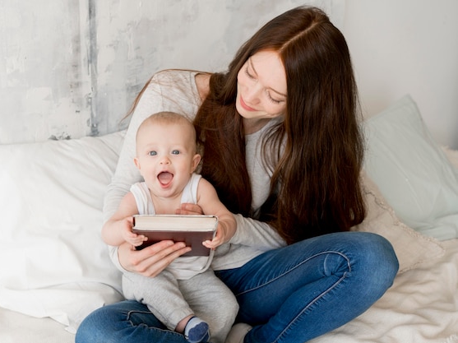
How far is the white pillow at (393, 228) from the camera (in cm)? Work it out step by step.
Edge pixels: (360, 177), (442, 255)
Real size ≈ 36.0 cm
Apparent size = sqrt((442 - 360)^2 + (255 - 177)^2) = 113 px
Focal length ≈ 600 px
Distance = focal length * real size / apparent size = 600 * 36.0 / 113 = 191.2 cm
